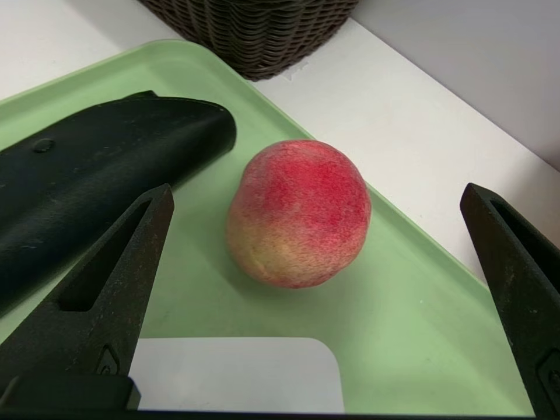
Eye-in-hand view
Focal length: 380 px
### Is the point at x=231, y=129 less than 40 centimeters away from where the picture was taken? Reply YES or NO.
YES

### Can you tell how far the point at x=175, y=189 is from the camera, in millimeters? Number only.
214

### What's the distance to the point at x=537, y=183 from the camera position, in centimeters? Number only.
30.7

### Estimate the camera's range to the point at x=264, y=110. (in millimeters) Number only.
268

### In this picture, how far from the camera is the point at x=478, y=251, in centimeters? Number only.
10.7

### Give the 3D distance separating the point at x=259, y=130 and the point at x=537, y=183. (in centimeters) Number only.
23.2

